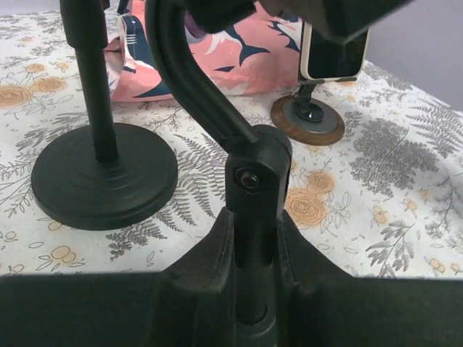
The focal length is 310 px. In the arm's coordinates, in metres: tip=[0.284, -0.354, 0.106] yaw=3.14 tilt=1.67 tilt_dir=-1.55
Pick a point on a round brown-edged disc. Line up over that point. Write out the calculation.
Round brown-edged disc: at (316, 139)
Spot straight below the gripper: (229, 302)
Error right in the picture ~ 0.084 m
Error up in the picture ~ 0.191 m
Picture right, in the arm's axes = (cos(yaw), sin(yaw)) = (cos(3.14), sin(3.14)) = (-1.000, 0.002)
Picture up, in the arm's axes = (-sin(yaw), cos(yaw)) = (-0.002, -1.000)
Move = error right * picture right + error up * picture up = 0.084 * (-1.000, 0.002) + 0.191 * (-0.002, -1.000) = (-0.084, -0.191) m
Goal = tip + move = (0.284, -0.354) + (-0.084, -0.191) = (0.200, -0.545) m
Length of the move = sqrt((-0.084)**2 + (-0.191)**2) = 0.209 m
Already lined up (within 0.02 m)? 0.209 >= 0.02, so no
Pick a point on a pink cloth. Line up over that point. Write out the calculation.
Pink cloth: at (245, 56)
Spot straight below the gripper: (229, 302)
Error right in the picture ~ -0.010 m, ignoring height (the point only appears right of the landing spot because of the viewpoint)
Error up in the picture ~ 0.269 m
Picture right, in the arm's axes = (cos(yaw), sin(yaw)) = (cos(3.14), sin(3.14)) = (-1.000, 0.002)
Picture up, in the arm's axes = (-sin(yaw), cos(yaw)) = (-0.002, -1.000)
Move = error right * picture right + error up * picture up = -0.010 * (-1.000, 0.002) + 0.269 * (-0.002, -1.000) = (0.009, -0.269) m
Goal = tip + move = (0.284, -0.354) + (0.009, -0.269) = (0.293, -0.623) m
Length of the move = sqrt(0.009**2 + (-0.269)**2) = 0.269 m
Already lined up (within 0.02 m)? 0.269 >= 0.02, so no
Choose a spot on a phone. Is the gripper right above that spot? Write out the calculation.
Phone: at (330, 61)
Spot straight below the gripper: (229, 302)
Error right in the picture ~ 0.077 m
Error up in the picture ~ 0.223 m
Picture right, in the arm's axes = (cos(yaw), sin(yaw)) = (cos(3.14), sin(3.14)) = (-1.000, 0.002)
Picture up, in the arm's axes = (-sin(yaw), cos(yaw)) = (-0.002, -1.000)
Move = error right * picture right + error up * picture up = 0.077 * (-1.000, 0.002) + 0.223 * (-0.002, -1.000) = (-0.077, -0.223) m
Goal = tip + move = (0.284, -0.354) + (-0.077, -0.223) = (0.207, -0.577) m
Length of the move = sqrt((-0.077)**2 + (-0.223)**2) = 0.236 m
Lined up (within 0.02 m)? 0.236 >= 0.02, so no
